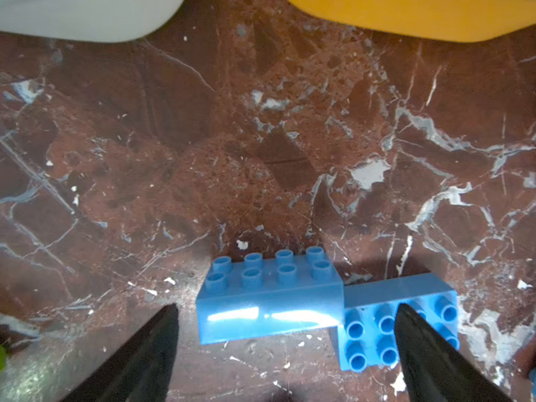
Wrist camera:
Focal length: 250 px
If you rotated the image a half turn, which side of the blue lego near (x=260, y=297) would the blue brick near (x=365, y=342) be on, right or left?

left

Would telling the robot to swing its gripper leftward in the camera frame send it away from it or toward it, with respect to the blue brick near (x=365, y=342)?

away from it

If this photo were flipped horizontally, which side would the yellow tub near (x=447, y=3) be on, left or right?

left

